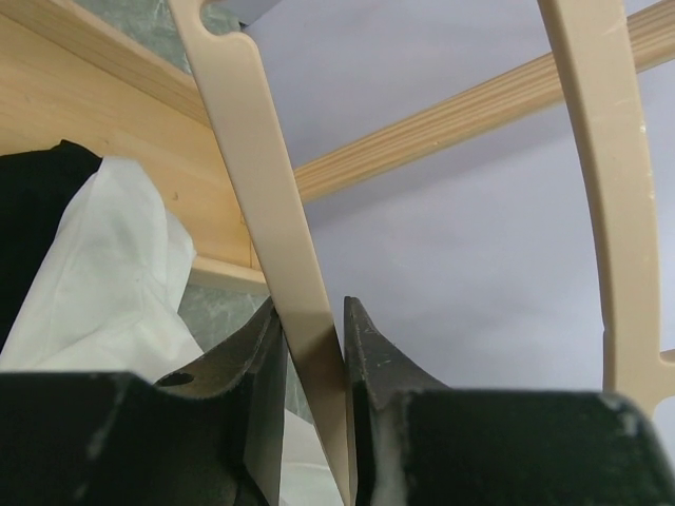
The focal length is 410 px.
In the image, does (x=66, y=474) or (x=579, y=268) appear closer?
(x=66, y=474)

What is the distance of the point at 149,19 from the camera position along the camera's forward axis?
0.528 m

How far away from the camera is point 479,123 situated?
0.399 m

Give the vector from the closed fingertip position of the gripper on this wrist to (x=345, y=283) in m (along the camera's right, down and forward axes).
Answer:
(0.021, 0.028, 0.541)

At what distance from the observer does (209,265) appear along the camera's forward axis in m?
0.441

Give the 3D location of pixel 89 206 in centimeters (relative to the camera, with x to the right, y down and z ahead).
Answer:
(-18.5, -3.7, 30.7)

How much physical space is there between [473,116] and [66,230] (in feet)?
1.200

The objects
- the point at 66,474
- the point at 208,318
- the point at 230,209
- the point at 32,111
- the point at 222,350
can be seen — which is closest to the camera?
the point at 66,474

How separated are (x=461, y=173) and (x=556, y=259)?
170 mm

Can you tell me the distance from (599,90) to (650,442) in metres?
0.114

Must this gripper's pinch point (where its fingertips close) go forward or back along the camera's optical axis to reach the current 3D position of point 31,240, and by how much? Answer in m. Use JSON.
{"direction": "forward", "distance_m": 0.142}

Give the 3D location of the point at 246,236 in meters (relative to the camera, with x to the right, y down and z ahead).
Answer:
(-0.124, -0.026, 0.569)

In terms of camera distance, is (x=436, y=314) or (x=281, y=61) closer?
(x=436, y=314)

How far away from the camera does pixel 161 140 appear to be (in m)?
0.488

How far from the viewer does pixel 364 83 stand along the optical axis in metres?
0.636

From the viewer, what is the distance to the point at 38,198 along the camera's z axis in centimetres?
29.1

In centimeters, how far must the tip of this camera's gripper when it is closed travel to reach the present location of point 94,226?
24.2

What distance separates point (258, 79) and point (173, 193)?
1.393ft

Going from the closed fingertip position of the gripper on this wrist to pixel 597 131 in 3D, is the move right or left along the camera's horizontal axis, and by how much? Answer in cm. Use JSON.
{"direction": "right", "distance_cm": 8.2}

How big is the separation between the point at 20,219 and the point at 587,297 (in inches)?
23.36

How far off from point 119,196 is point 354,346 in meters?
0.303

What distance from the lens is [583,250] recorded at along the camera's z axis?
0.515 metres

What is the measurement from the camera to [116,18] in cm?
48.6

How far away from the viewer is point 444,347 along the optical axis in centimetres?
62.3

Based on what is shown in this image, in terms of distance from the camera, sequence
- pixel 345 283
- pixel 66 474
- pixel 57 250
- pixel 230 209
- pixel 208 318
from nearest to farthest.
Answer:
pixel 66 474
pixel 57 250
pixel 208 318
pixel 230 209
pixel 345 283

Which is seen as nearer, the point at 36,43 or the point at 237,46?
the point at 237,46

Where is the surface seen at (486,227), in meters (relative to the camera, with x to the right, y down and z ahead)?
(0.208, -0.039, 0.570)
